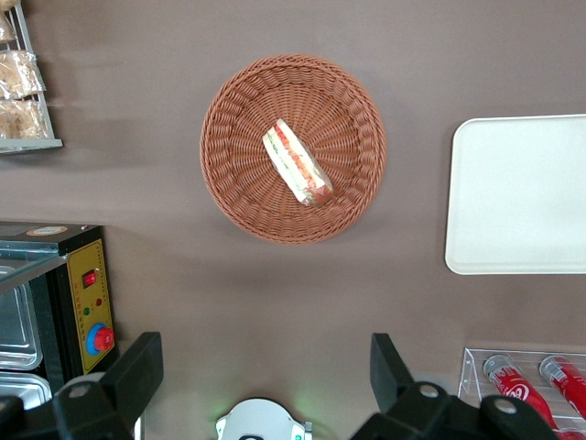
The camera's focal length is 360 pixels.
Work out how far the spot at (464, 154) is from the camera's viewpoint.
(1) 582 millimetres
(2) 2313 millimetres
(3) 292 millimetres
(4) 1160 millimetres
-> (1) 582 millimetres
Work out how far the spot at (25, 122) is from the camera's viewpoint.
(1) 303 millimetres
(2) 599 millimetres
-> (2) 599 millimetres
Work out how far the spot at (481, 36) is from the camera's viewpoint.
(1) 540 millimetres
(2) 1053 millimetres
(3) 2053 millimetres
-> (1) 540 millimetres
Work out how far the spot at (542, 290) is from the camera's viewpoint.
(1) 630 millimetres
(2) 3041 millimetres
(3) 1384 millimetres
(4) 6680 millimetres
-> (1) 630 millimetres
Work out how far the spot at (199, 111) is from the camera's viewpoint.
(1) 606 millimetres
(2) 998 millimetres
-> (1) 606 millimetres
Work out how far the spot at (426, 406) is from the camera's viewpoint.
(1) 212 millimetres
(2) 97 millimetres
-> (2) 97 millimetres
